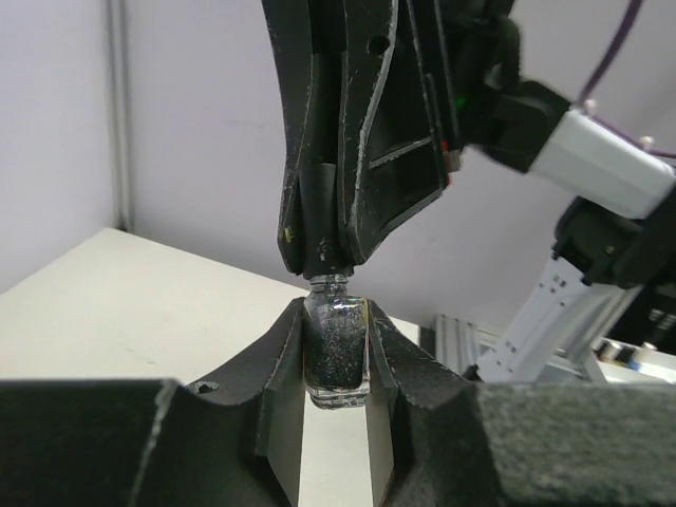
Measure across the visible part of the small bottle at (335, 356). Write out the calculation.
Physical size ~ 4.0 cm
Opposite edges: (335, 275), (336, 408)
Size in the image = sqrt((336 - 335)**2 + (408 - 275)**2) = 133 px
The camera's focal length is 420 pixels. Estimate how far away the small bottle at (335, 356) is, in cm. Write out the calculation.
Distance from the camera = focal length * physical size / size in the image = 420 * 4.0 / 133 = 12.6 cm
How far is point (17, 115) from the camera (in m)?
0.60
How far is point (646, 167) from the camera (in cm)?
35.9
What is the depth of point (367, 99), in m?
0.14
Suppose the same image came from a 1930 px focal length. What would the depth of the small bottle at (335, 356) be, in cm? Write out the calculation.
Distance from the camera = focal length * physical size / size in the image = 1930 * 4.0 / 133 = 58.0 cm
